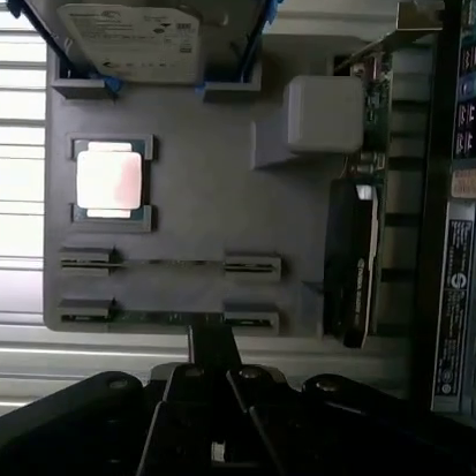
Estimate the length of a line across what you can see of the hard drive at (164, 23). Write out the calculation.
True span ≈ 9.8 cm
Endpoints: (43, 22), (260, 25)
Span in pixels = √((260 − 43)² + (25 − 22)²) = 217 px
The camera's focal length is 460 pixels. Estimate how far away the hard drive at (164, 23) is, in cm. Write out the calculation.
Depth = focal length × true span ÷ span in pixels = 460 × 9.8 ÷ 217 = 20.8 cm
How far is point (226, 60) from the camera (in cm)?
25.3
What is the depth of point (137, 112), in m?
0.309
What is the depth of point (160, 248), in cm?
31.2
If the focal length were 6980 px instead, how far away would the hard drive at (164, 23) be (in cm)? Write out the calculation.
Depth = focal length × true span ÷ span in pixels = 6980 × 9.8 ÷ 217 = 315.2 cm
